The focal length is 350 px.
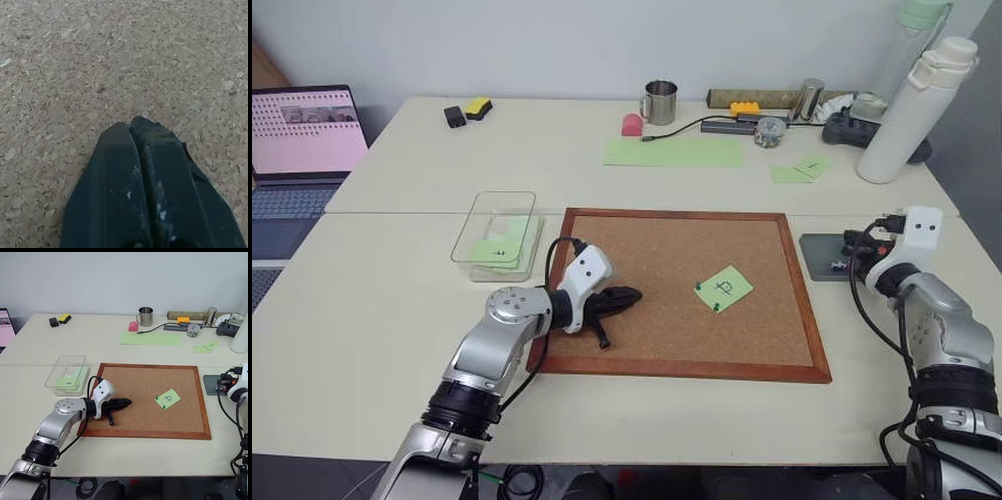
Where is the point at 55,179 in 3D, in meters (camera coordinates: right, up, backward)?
(-0.019, -0.016, -0.098)

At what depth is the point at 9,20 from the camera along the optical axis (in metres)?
0.130

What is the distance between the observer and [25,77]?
116mm

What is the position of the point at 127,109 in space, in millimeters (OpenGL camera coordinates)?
(1, 5, -112)

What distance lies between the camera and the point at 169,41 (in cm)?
13.0

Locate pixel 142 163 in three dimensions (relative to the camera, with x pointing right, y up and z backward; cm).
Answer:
(0.4, -0.8, -7.6)

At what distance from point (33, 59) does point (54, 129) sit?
30 mm

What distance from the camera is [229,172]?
104 mm

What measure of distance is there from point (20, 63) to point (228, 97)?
0.072 metres

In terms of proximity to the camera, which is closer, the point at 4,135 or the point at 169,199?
the point at 169,199

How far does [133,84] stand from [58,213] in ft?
0.161

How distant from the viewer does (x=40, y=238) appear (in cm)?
9.0

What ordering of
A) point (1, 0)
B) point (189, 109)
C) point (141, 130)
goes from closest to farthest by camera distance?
point (141, 130) → point (189, 109) → point (1, 0)

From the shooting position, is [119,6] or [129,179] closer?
[129,179]

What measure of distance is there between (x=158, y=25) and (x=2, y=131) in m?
0.071

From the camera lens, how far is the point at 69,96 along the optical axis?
0.113 meters

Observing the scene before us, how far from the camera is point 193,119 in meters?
0.112

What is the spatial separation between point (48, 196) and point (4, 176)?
14mm

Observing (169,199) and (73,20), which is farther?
(73,20)

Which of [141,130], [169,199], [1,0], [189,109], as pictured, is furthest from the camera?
[1,0]

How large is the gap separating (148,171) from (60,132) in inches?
1.69

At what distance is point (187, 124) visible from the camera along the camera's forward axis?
0.364 ft

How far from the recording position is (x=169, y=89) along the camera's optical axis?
0.386 ft
